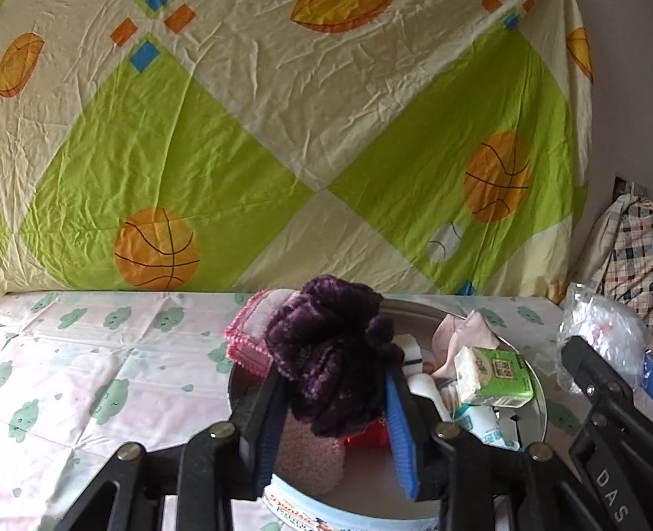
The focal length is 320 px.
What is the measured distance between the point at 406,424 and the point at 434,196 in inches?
17.93

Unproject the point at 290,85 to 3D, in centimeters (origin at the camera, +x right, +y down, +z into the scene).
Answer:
(-4.8, -23.9, 37.2)

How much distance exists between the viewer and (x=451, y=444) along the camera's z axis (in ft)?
0.210

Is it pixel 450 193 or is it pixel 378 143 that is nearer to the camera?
pixel 378 143

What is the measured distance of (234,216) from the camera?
436 millimetres

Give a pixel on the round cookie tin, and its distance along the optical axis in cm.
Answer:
[343,525], 13.0 cm

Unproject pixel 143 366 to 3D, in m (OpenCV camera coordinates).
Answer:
(-0.217, 0.114, 0.317)

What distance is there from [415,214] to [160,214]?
38.8 cm

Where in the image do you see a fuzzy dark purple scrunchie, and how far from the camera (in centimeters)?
(330, 350), 10.5 centimeters

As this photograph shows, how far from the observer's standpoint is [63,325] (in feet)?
1.209

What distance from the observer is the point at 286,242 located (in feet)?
1.567

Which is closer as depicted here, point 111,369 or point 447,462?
point 447,462

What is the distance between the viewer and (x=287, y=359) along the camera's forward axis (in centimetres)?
10.6

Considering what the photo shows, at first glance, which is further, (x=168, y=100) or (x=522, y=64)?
(x=522, y=64)

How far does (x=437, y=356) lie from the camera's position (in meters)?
0.318

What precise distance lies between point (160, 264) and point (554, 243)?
0.681 meters

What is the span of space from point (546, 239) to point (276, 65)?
532mm

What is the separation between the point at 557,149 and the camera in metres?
0.431

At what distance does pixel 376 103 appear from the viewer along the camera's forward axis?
1.301ft
